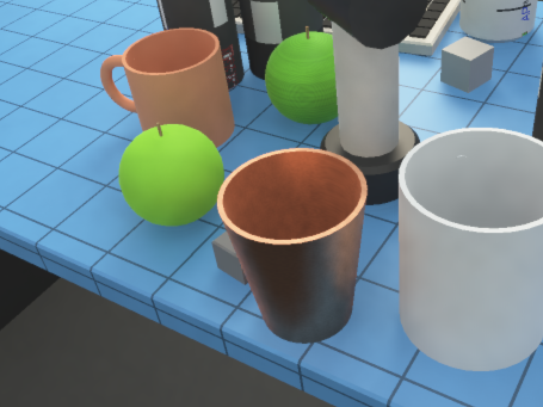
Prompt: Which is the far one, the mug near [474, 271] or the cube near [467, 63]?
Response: cube

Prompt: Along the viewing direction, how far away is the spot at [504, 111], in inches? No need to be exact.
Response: 22

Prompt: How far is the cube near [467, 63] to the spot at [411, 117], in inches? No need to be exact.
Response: 3

